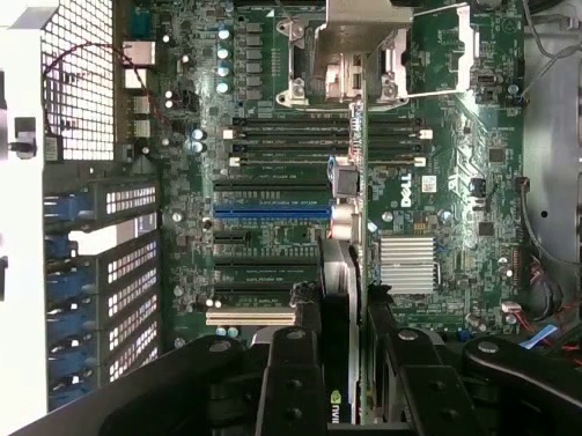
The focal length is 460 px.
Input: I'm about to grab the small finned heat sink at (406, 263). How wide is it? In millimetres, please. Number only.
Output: 42
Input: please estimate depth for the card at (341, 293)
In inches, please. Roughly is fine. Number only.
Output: 6
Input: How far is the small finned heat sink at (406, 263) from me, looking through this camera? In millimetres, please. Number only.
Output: 355
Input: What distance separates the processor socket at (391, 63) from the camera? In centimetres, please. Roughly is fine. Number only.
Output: 35
